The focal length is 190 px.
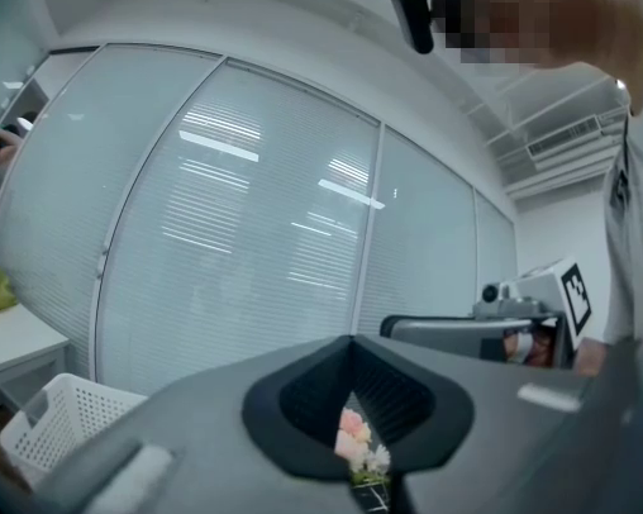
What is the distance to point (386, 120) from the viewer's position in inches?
43.01

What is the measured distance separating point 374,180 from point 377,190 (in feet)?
0.210

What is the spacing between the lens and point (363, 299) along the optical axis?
3.026ft

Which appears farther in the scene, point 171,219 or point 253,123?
point 253,123

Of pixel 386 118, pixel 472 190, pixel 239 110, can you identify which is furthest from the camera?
pixel 472 190

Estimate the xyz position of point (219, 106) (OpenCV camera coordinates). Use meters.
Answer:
(-0.545, -0.754, 0.766)

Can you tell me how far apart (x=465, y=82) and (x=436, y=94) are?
0.366 metres

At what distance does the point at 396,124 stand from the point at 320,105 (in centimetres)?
58.7

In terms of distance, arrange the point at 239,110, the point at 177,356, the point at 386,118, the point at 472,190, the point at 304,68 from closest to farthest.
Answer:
the point at 177,356
the point at 239,110
the point at 304,68
the point at 386,118
the point at 472,190

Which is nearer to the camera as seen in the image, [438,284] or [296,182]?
[296,182]

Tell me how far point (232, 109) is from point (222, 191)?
475mm

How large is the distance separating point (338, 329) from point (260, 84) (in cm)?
141.0

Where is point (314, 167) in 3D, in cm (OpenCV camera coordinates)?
(-4.1, -45.1, 90.6)

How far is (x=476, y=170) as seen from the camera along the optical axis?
148.1 cm

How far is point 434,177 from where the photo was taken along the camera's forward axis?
1.206 m

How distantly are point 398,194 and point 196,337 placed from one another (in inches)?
49.35

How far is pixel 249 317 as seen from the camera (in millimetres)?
754

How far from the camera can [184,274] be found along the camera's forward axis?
687 millimetres

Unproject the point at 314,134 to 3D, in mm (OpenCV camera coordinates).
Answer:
(-50, -663, 923)

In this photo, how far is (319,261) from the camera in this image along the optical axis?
872 mm

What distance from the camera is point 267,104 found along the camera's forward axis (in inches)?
33.56

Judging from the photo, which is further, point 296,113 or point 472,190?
point 472,190

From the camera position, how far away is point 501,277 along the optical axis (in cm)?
145.7
